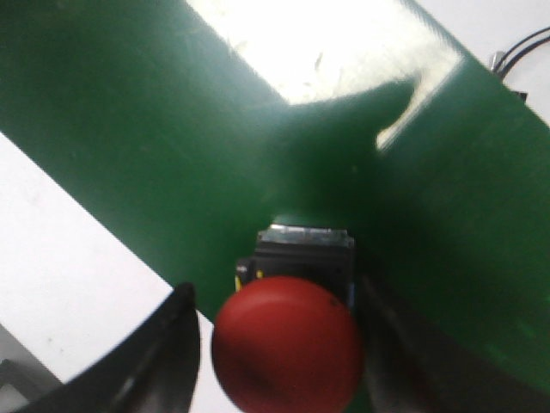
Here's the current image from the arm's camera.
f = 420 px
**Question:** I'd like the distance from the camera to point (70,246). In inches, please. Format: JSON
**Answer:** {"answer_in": 10.6}

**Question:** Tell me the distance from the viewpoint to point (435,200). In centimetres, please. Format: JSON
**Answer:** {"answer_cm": 16.3}

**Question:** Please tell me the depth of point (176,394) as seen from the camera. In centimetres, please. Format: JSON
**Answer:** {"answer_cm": 9.3}

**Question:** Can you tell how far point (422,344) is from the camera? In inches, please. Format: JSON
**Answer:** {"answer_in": 3.1}

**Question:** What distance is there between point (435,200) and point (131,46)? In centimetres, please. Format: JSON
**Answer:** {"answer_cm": 13.4}

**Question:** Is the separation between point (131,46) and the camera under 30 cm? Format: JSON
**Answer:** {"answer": true}

